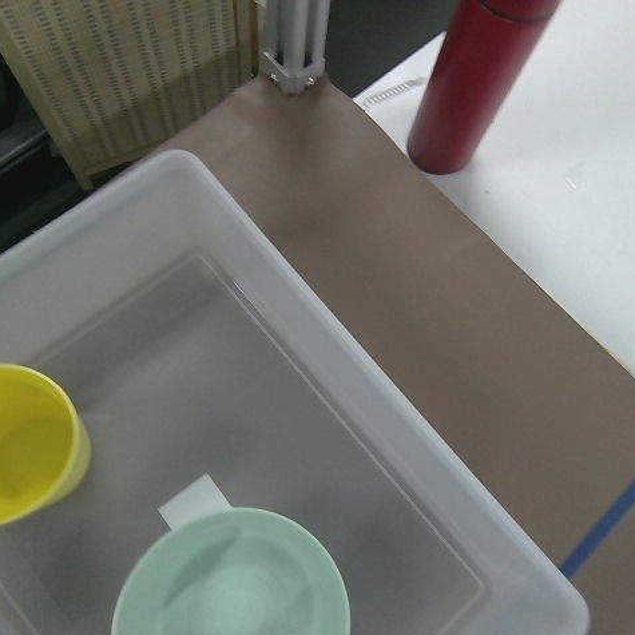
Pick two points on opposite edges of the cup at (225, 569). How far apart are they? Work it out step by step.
Actual span ≈ 10.8 cm
Edge pixels: (133, 569), (337, 569)
Apparent span = 337 − 133 = 204 px
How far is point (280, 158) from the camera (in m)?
0.444
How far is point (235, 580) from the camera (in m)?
0.364
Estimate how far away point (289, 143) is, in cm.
44.8
